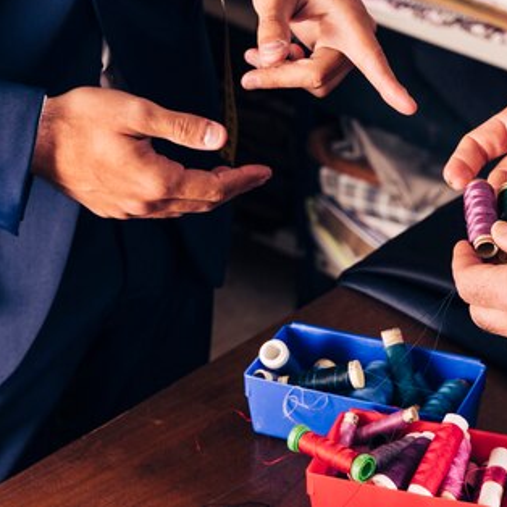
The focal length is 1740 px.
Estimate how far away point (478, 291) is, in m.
1.11
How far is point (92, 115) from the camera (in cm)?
117.1
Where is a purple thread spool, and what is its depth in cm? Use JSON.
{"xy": [481, 217], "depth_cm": 114.6}
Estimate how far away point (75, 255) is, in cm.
132.1
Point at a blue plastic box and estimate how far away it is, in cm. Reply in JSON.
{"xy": [328, 407], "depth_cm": 108.7}
